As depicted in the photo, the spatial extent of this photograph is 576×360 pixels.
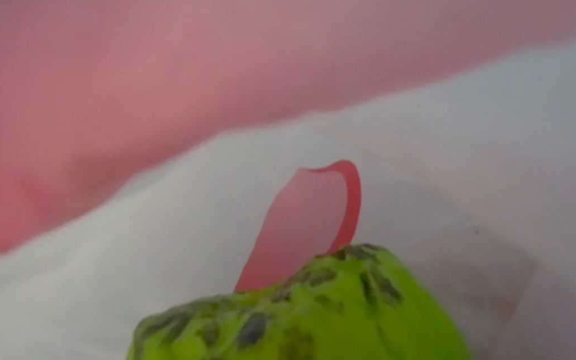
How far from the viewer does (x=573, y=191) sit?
109mm

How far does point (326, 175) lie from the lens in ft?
0.475

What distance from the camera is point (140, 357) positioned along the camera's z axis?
0.073 m

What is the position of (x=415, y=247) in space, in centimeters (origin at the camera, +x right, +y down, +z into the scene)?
(4.2, 2.1, 12.2)

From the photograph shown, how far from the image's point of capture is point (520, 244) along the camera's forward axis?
11.0 centimetres

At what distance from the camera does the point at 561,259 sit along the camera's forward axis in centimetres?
10.4

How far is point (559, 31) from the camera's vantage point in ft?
0.419

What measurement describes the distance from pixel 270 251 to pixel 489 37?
109mm

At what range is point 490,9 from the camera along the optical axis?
0.142 meters

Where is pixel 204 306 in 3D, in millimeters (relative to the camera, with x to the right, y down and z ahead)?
(-18, 25, 80)

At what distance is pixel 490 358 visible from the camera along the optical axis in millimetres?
102

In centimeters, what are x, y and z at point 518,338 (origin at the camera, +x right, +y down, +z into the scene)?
(6.3, 4.0, 10.1)

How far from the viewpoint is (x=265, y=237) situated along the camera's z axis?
0.147 m
